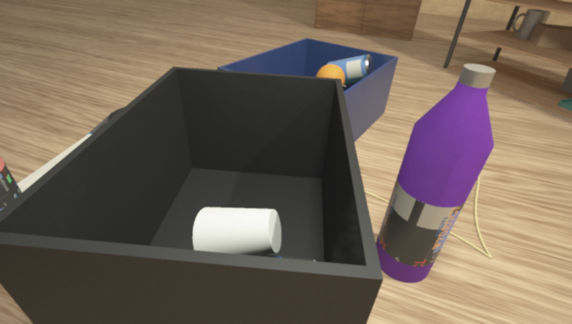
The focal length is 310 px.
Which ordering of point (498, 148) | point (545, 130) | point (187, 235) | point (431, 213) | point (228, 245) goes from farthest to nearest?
point (545, 130) → point (498, 148) → point (187, 235) → point (431, 213) → point (228, 245)

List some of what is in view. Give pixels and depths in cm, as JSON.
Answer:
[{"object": "can", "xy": [355, 67], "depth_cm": 81.4}, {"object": "bottle", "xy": [436, 177], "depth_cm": 35.3}, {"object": "cup", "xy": [237, 231], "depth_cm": 35.3}]

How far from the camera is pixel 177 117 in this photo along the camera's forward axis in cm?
56.0

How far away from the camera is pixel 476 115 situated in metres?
0.322

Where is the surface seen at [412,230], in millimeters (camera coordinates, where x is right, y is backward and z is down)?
(167, -405, 91)

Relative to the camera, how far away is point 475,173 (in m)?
0.348

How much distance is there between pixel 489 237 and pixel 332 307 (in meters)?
0.449

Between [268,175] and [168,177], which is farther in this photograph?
[268,175]

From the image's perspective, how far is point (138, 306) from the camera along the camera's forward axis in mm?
255

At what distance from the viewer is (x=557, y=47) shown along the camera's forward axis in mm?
1122

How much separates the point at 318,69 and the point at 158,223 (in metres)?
0.711

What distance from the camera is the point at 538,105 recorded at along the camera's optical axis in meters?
1.056

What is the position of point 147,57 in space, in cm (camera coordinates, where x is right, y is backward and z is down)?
(-57.9, -127.9, -43.5)

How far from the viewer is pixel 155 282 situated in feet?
0.766

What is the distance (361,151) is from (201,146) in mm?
384

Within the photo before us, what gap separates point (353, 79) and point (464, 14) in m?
0.756

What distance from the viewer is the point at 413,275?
17.68 inches

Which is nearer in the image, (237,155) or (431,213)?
(431,213)
